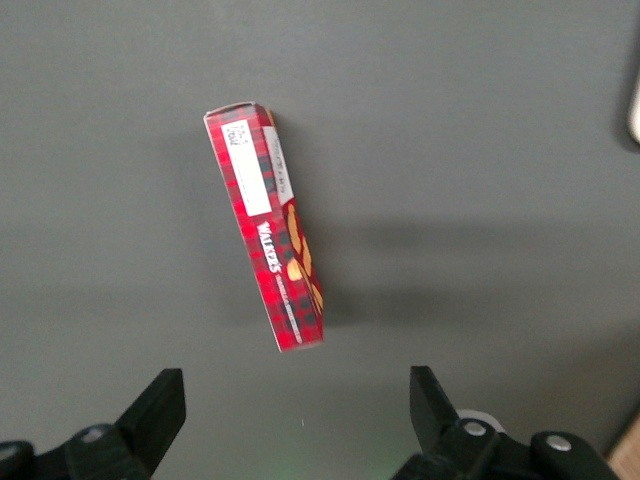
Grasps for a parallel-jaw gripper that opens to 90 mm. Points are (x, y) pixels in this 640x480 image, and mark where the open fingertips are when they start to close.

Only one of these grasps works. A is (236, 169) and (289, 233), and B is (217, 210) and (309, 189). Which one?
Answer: B

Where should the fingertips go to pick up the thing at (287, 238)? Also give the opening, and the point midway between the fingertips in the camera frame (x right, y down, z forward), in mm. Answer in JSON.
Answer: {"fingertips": [[238, 234], [303, 217]], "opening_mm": 60, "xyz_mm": [-46, -17, 344]}

